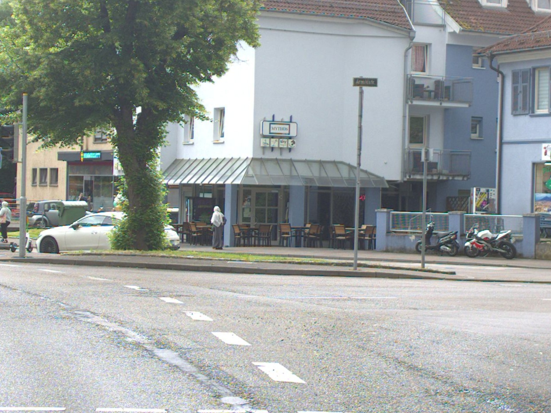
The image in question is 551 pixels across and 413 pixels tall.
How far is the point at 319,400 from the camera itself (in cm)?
1128

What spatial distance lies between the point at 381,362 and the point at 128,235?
82.3ft

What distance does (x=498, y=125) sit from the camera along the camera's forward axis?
203ft

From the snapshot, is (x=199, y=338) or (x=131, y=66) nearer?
(x=199, y=338)

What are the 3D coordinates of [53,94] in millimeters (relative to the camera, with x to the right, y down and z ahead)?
(-5603, -2816, 37942)

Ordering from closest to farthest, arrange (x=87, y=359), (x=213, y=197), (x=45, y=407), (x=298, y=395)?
(x=45, y=407), (x=298, y=395), (x=87, y=359), (x=213, y=197)

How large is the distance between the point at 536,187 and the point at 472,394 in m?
42.4

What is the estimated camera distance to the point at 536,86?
5391cm

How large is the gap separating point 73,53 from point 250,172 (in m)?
19.6

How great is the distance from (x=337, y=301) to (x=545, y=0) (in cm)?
4235

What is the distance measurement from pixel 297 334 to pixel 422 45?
4248 cm

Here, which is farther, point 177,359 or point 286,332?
point 286,332

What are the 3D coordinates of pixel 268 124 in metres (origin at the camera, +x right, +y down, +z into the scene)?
(-0.27, -3.03, 56.52)

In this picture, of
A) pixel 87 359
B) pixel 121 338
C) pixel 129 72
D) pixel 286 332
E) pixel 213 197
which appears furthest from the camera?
pixel 213 197

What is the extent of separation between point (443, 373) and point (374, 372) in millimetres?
677

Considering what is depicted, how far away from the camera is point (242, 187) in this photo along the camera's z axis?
5819cm

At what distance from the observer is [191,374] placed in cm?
1273

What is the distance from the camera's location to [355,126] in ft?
191

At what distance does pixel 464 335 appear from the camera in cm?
1777

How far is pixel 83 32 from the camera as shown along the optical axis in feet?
121

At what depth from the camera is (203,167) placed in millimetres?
60532

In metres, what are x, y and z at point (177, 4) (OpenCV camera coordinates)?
(-2.59, -5.31, 39.83)

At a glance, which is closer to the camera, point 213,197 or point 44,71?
point 44,71
